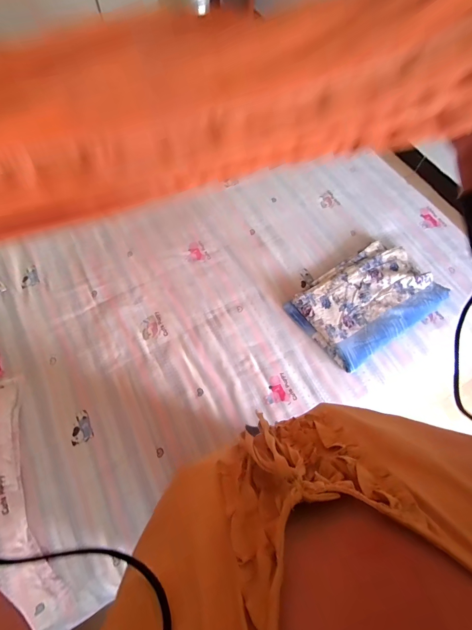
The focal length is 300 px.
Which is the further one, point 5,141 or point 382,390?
point 382,390

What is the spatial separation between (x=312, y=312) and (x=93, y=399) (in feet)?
2.553

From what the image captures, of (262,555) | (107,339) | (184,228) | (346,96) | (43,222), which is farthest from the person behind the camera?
(184,228)

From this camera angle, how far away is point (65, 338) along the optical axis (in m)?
1.063

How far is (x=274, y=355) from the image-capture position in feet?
3.445

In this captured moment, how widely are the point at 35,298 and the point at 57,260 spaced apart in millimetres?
171

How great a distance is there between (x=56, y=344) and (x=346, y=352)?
98.4 centimetres

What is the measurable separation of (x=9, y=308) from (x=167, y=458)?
2.573ft

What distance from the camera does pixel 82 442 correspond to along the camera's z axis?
0.923m

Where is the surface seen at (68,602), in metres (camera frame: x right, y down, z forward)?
(-0.436, 0.748, 0.790)

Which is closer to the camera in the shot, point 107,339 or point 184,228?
point 107,339

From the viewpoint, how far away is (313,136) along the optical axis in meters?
0.241

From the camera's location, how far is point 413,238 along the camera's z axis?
124.4cm

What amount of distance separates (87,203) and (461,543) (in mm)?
320

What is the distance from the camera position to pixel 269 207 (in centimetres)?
134.3

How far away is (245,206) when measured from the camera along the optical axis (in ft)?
4.366

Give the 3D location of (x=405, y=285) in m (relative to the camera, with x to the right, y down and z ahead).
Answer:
(0.610, -0.108, 1.091)

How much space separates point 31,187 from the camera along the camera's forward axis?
8.13 inches

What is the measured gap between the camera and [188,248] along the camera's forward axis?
3.975ft

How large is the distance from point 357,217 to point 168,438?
1178 mm

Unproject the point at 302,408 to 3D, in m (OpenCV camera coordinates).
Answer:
(0.214, 0.300, 0.976)

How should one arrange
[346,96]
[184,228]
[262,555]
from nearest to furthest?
1. [262,555]
2. [346,96]
3. [184,228]

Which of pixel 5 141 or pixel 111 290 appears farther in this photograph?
pixel 111 290
